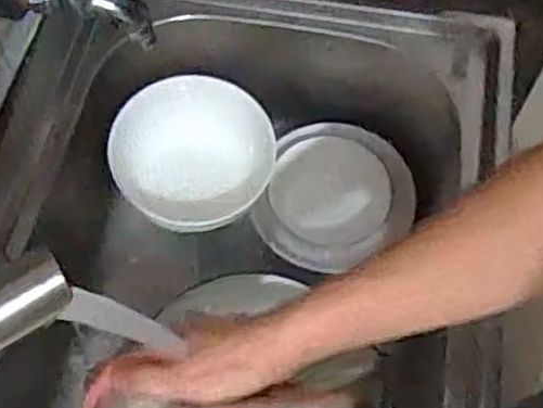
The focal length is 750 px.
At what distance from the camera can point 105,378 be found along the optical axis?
47.6cm

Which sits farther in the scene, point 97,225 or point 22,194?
point 97,225

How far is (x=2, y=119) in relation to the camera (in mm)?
583

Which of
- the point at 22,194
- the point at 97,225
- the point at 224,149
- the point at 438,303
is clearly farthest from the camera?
the point at 97,225

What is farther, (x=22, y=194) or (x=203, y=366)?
(x=22, y=194)

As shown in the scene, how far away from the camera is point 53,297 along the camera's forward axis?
0.280 meters

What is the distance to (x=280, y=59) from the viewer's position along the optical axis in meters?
0.749

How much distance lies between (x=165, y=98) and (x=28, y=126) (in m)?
0.117

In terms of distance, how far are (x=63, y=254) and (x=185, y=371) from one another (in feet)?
0.990

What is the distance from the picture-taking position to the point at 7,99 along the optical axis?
0.583m

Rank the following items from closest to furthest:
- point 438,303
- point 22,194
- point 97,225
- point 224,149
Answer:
1. point 438,303
2. point 22,194
3. point 224,149
4. point 97,225

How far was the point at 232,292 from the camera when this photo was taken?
2.296 ft

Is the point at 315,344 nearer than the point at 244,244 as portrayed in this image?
Yes

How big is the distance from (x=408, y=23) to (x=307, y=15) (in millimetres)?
86

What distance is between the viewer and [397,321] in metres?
0.439

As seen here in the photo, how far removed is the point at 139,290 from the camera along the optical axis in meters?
0.702

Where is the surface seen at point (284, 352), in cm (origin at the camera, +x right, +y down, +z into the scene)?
(0.6, 8.4, 44.3)

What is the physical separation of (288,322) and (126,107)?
0.269 meters

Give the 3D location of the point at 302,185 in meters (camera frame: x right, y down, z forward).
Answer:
(0.028, -0.019, 0.729)

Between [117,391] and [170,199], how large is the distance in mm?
216

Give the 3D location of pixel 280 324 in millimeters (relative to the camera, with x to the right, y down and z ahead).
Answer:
(3, 69, 444)

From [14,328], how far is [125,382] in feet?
0.648

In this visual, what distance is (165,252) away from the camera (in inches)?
28.56
